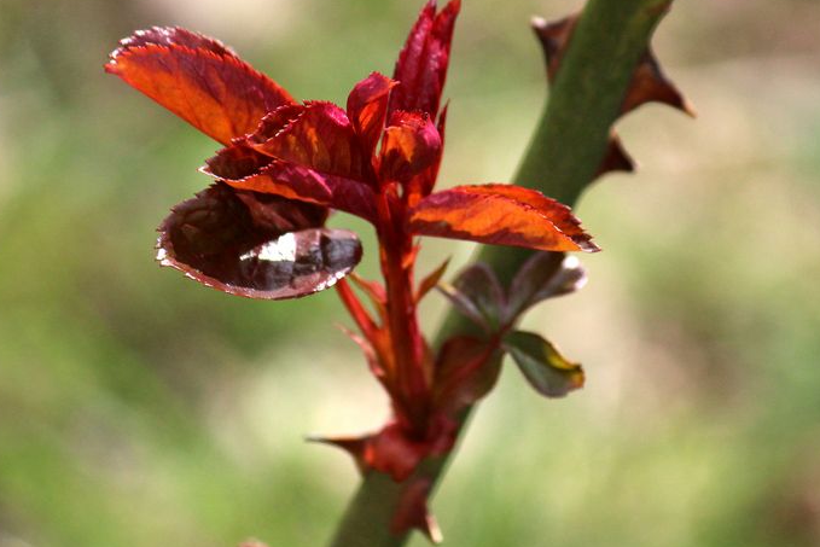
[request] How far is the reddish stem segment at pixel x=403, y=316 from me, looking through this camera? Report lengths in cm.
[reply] About 24.3 cm.
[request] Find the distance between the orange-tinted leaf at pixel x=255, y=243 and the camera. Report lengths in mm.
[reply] About 230 mm.
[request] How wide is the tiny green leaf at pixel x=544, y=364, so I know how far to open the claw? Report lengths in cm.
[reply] About 0.5 cm.
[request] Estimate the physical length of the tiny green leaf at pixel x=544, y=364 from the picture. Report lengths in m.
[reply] About 0.010 m.
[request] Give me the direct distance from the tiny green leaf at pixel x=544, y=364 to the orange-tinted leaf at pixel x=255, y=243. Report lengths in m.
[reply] About 0.040 m.
